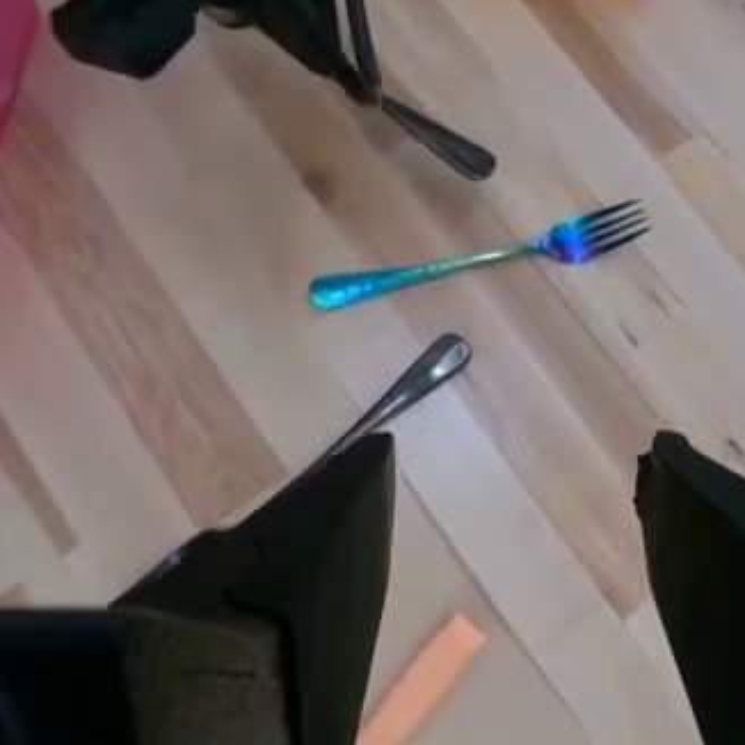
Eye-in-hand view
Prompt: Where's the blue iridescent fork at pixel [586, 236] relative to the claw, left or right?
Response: Confirmed: right.

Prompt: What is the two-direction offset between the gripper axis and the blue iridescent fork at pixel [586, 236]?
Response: It's 0.066 meters right and 0.031 meters down.

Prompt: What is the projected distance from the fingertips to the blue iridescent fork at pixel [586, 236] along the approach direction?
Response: 0.296 meters.

